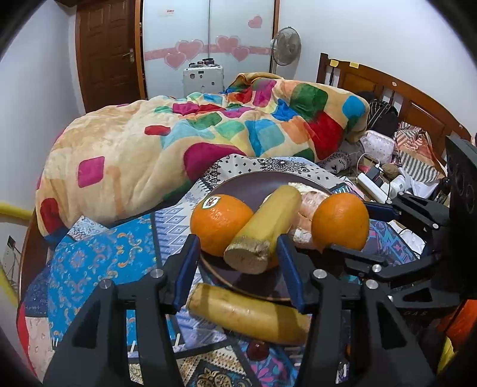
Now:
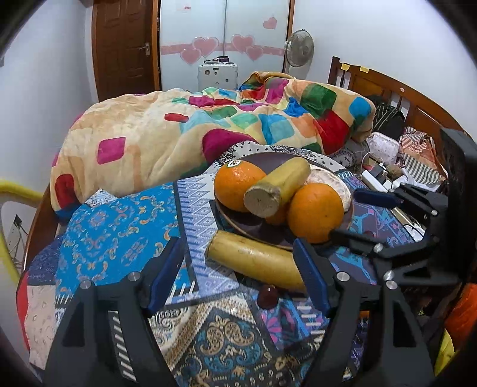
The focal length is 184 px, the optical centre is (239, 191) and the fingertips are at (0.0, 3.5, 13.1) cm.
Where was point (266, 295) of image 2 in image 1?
[255, 351]
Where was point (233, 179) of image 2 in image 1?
[209, 225]
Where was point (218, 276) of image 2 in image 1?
[204, 328]
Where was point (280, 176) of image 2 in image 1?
[268, 223]
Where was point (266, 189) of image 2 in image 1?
[251, 249]
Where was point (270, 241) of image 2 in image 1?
[259, 293]
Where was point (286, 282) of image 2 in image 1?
[275, 338]
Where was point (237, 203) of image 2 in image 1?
[217, 251]
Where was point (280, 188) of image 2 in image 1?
[269, 241]
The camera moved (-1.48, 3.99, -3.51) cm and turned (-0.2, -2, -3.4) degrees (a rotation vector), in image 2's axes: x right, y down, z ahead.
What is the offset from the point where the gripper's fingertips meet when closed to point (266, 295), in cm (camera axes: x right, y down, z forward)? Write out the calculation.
Same point in image 1: (255, 351)
Lens distortion: too large to triangulate
Depth by eye ~ 14.4 cm
Right of the camera ~ 2.4 cm
Down from the camera ~ 9.3 cm
Offset = (right, down, depth) - fingertips = (2.4, 9.3, 14.4) - (0.0, 3.5, 13.1) = (2.4, 5.8, 1.3) cm
Between the fingers? no
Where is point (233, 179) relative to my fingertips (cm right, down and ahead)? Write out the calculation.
Same point in image 1: (209, 225)
Lens distortion: small
Corrected for the turn = (209, 225) rotated by (0.2, 2, 3.4) degrees = (214, 223)
Disparity in y = 223 - 179 = 44 px
Pixels from centre = 223 - 191 = 32 px
Depth = (focal length * move down - pixels from centre * move ahead) / disparity = (184 * 3.99 - 32 * (-3.51)) / 44 = (734.16 - (-112.32)) / 44 = 846.48 / 44 = 19.2 cm
Right of the camera = (x - centre x) * depth / focal length = (233 - 239) * 19.2 / 184 = -0.6 cm
Down from the camera = (y - centre y) * depth / focal length = (179 - 191) * 19.2 / 184 = -1.3 cm
Offset = (right, down, depth) - fingertips = (-0.6, -1.3, 19.2) - (0.0, 3.5, 13.1) = (-0.6, -4.8, 6.1) cm
Between the fingers? no
